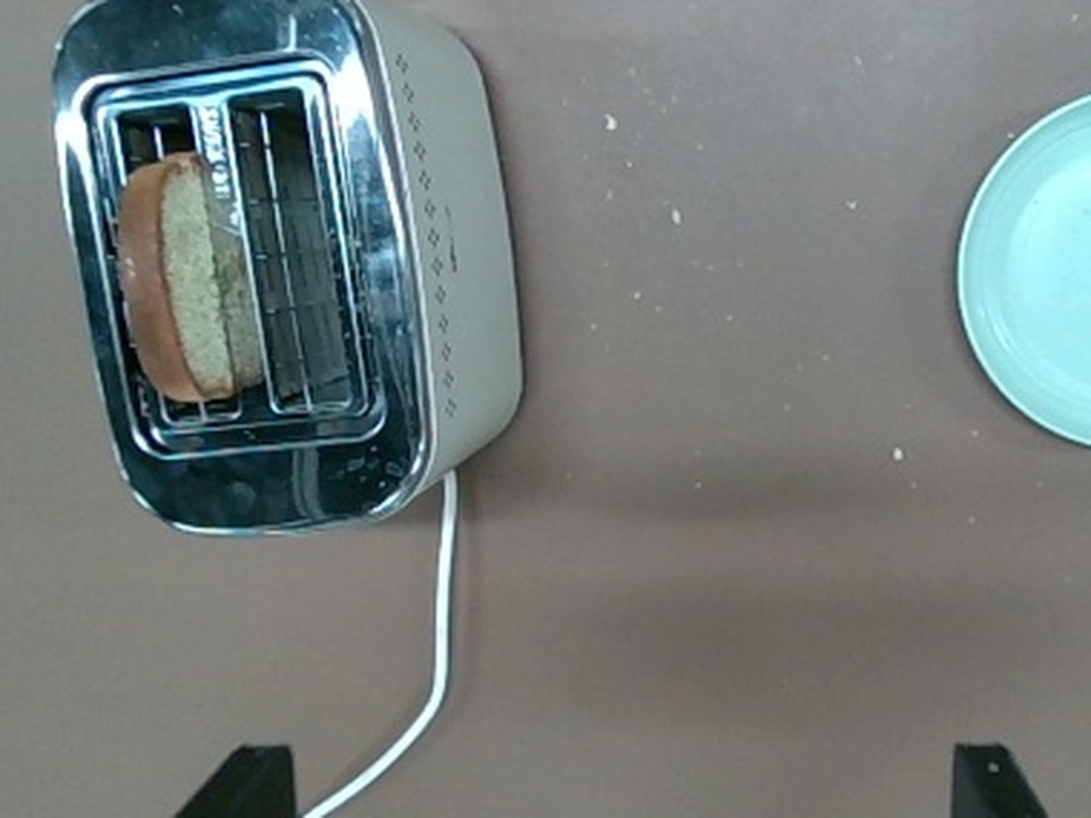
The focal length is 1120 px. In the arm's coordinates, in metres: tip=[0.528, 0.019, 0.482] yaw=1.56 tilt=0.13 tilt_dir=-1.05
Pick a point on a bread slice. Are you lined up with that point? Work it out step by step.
Bread slice: pixel (193, 328)
Spot straight below the gripper: (779, 323)
Gap right in the picture ≈ -0.226 m
Gap up in the picture ≈ 0.030 m
Picture right, in the arm's axes = (cos(yaw), sin(yaw)) = (cos(1.56), sin(1.56)) = (0.011, 1.000)
Picture up, in the arm's axes = (-sin(yaw), cos(yaw)) = (-1.000, 0.011)
Move = gap right * picture right + gap up * picture up = -0.226 * (0.011, 1.000) + 0.030 * (-1.000, 0.011) = (-0.032, -0.226) m
Goal = tip + move = (0.528, 0.019) + (-0.032, -0.226) = (0.496, -0.207) m
Length of the move = sqrt((-0.032)^2 + (-0.226)^2) = 0.228 m
Lined up (within 0.02 m)? 0.228 >= 0.02, so no
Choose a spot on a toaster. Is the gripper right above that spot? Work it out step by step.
Toaster: pixel (334, 119)
Spot straight below the gripper: (779, 323)
Gap right in the picture ≈ -0.178 m
Gap up in the picture ≈ 0.113 m
Picture right, in the arm's axes = (cos(yaw), sin(yaw)) = (cos(1.56), sin(1.56)) = (0.011, 1.000)
Picture up, in the arm's axes = (-sin(yaw), cos(yaw)) = (-1.000, 0.011)
Move = gap right * picture right + gap up * picture up = -0.178 * (0.011, 1.000) + 0.113 * (-1.000, 0.011) = (-0.115, -0.177) m
Goal = tip + move = (0.528, 0.019) + (-0.115, -0.177) = (0.413, -0.158) m
Length of the move = sqrt((-0.115)^2 + (-0.177)^2) = 0.211 m
Lined up (within 0.02 m)? 0.211 >= 0.02, so no
